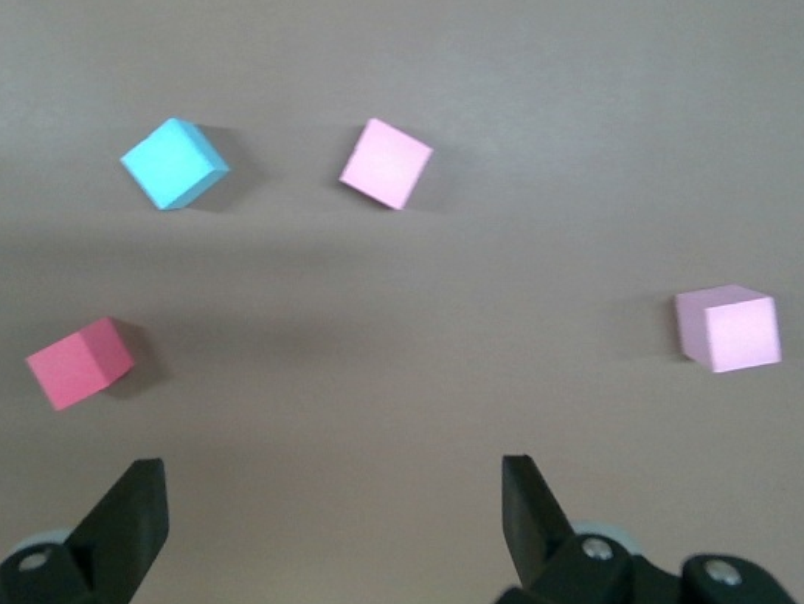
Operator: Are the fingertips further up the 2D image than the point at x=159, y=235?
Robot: No.
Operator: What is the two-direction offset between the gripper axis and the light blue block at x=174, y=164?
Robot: 16.2 centimetres left / 10.1 centimetres up.
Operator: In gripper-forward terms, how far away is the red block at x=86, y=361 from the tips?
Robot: 36.1 centimetres.
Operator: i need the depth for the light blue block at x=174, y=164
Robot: 50.5 centimetres.
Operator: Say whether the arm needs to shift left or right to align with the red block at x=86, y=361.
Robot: Left.
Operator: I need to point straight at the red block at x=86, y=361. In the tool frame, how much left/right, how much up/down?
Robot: 25.4 centimetres left / 8.0 centimetres down.
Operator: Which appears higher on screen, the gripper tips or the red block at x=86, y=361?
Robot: The red block at x=86, y=361.
